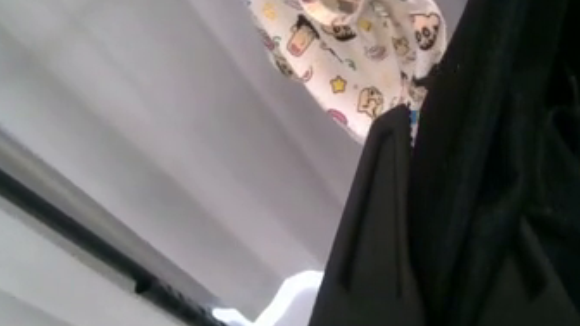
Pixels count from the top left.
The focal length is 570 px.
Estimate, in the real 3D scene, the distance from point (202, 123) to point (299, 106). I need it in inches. About 8.7 inches, straight-line.
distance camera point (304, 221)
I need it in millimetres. The camera is 1443 millimetres from point (304, 221).
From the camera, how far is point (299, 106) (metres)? Approximately 1.271 metres.
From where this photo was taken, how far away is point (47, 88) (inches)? Close to 40.0 inches.
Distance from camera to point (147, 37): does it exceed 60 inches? no
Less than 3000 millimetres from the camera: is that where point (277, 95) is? yes
